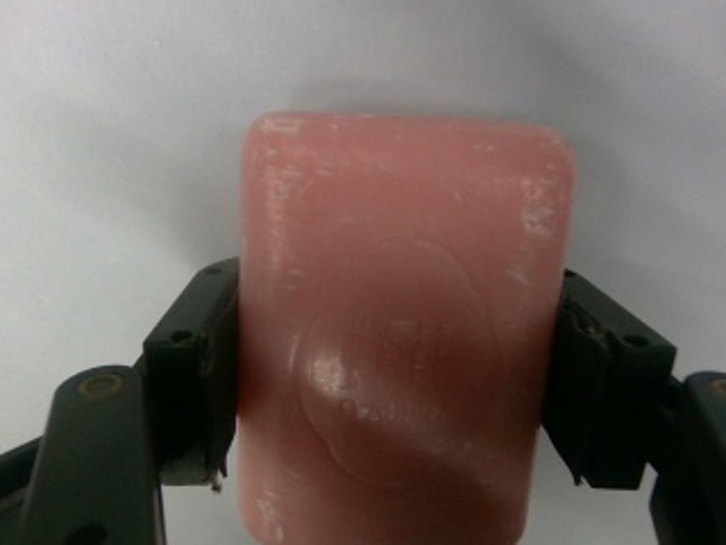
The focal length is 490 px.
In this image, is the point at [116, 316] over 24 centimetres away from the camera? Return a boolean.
False

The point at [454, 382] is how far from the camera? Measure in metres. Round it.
0.07 metres.

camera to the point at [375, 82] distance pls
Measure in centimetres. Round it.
10 centimetres.

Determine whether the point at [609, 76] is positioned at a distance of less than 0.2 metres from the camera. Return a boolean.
True

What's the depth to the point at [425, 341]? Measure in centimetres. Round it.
7 centimetres.

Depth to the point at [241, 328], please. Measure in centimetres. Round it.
7 centimetres.

